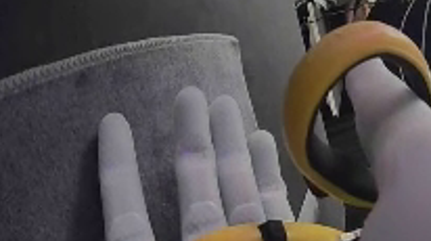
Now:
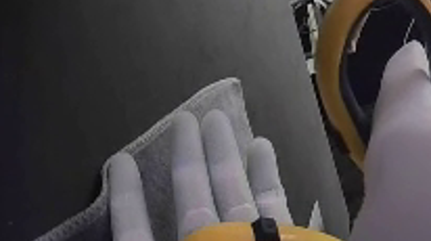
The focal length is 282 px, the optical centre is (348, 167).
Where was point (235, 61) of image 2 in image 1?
[234, 22]
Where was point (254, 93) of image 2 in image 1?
[251, 58]
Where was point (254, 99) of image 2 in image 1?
[251, 64]
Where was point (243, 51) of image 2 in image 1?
[243, 16]
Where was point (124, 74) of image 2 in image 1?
out of view
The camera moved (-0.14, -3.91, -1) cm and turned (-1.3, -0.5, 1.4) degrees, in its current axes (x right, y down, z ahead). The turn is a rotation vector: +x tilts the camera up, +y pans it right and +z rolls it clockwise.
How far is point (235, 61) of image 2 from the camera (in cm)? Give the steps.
In image 1: (234, 22)
Lens distortion: too large to triangulate
Estimated depth: about 30.3 cm
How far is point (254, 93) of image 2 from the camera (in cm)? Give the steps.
In image 1: (251, 58)
Lens distortion: too large to triangulate
Estimated depth: about 33.8 cm
